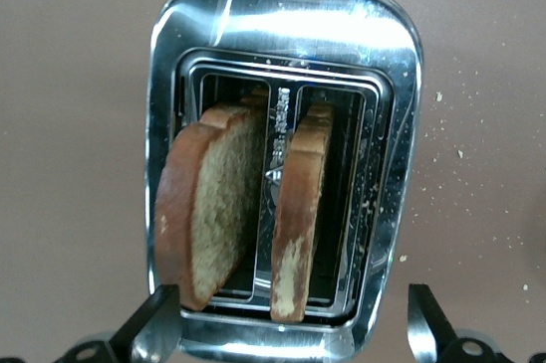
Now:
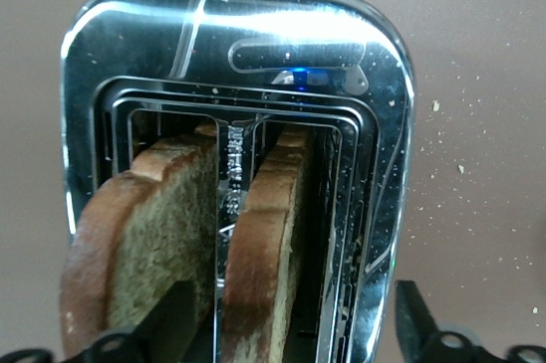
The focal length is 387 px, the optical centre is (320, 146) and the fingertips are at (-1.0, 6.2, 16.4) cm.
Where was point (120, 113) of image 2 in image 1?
[195, 77]
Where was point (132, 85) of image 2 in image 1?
[205, 54]
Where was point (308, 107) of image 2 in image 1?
[339, 77]
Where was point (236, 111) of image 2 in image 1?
[283, 78]
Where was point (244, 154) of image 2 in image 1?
[289, 112]
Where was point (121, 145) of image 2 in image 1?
[192, 103]
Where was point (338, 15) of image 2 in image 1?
[366, 6]
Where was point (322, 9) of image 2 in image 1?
[355, 0]
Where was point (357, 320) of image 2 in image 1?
[371, 254]
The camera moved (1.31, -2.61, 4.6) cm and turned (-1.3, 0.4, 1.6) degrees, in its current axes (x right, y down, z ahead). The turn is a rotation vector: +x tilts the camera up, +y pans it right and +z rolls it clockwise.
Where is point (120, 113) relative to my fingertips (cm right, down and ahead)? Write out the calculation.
In image 1: (195, 77)
Lens distortion: small
Without the rotation = (195, 77) rotated by (1.3, -0.4, -1.6) degrees = (189, 71)
Shift in x = 189 - 120 = 69 px
Pixels from centre = 189 - 320 = -131 px
Depth = (focal length * move right - pixels from centre * move ahead) / shift = (387 * 1.31 - (-131) * 4.6) / 69 = (506.97 - (-602.6)) / 69 = 1109.57 / 69 = 16.1 cm
Right of the camera = (x - centre x) * depth / focal length = (120 - 320) * 16.1 / 387 = -8.3 cm
Down from the camera = (y - centre y) * depth / focal length = (113 - 146) * 16.1 / 387 = -1.4 cm
Offset = (right, down, depth) - fingertips = (-8.3, -1.4, 16.1) - (-1.0, 6.2, 16.4) = (-7.3, -7.6, -0.3) cm
Between the fingers? no
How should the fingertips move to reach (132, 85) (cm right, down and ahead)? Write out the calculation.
In image 1: (205, 54)
Lens distortion: small
Without the rotation = (205, 54) rotated by (1.3, -0.4, -1.6) degrees = (199, 48)
Shift in x = 199 - 132 = 67 px
Pixels from centre = 199 - 320 = -121 px
Depth = (focal length * move right - pixels from centre * move ahead) / shift = (387 * 1.31 - (-121) * 4.6) / 67 = (506.97 - (-556.6)) / 67 = 1063.57 / 67 = 15.9 cm
Right of the camera = (x - centre x) * depth / focal length = (132 - 320) * 15.9 / 387 = -7.7 cm
Down from the camera = (y - centre y) * depth / focal length = (85 - 146) * 15.9 / 387 = -2.5 cm
Offset = (right, down, depth) - fingertips = (-7.7, -2.5, 15.9) - (-1.0, 6.2, 16.4) = (-6.7, -8.7, -0.5) cm
Between the fingers? no
